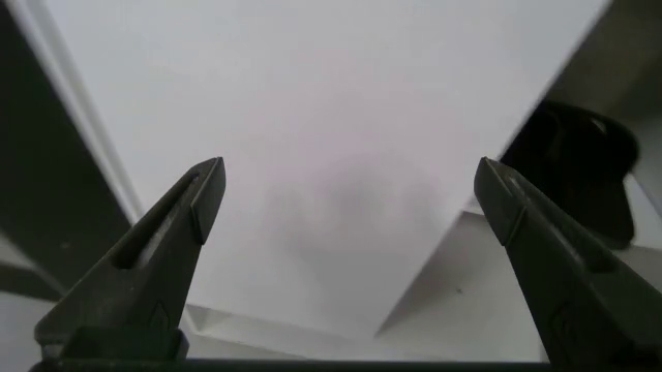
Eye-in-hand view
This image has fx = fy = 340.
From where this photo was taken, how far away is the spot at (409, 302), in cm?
49.5 cm
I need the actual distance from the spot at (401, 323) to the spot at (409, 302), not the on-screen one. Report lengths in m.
0.034 m
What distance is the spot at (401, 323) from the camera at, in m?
0.477 m
